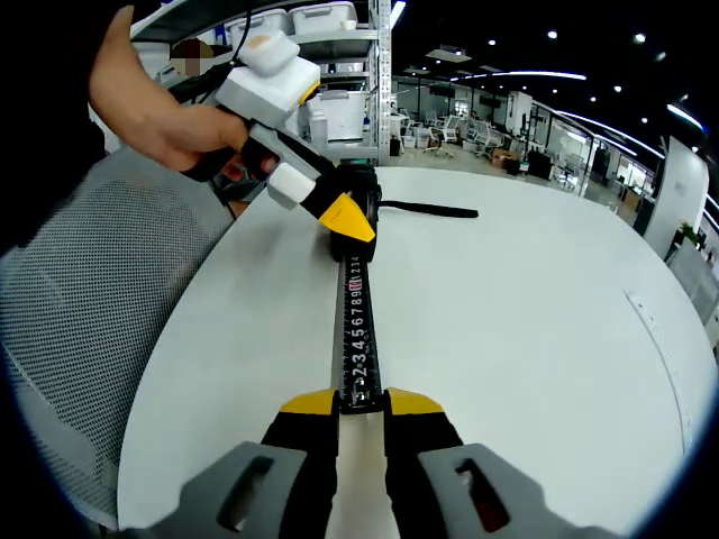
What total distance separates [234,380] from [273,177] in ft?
0.499

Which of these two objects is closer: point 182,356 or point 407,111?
point 182,356

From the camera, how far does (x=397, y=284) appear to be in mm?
215

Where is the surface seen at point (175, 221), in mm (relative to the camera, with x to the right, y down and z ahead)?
(-241, -73, 232)

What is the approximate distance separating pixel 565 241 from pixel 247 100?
1.511ft

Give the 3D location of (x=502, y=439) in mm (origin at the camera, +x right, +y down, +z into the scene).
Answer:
(88, 102, 106)

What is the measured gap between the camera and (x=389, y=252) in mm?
255

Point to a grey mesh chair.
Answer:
[91, 304]

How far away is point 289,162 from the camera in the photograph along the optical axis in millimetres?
161

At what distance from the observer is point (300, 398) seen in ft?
0.296

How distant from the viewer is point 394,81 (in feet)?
13.560

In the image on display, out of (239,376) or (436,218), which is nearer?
(239,376)

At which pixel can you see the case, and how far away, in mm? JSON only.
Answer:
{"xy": [360, 191], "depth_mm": 214}

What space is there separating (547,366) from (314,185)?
237mm

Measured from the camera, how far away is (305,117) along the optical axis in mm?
1033

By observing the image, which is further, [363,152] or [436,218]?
[363,152]

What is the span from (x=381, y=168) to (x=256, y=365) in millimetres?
488

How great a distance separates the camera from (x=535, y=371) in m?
0.139

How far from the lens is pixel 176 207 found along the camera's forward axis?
9.23 inches
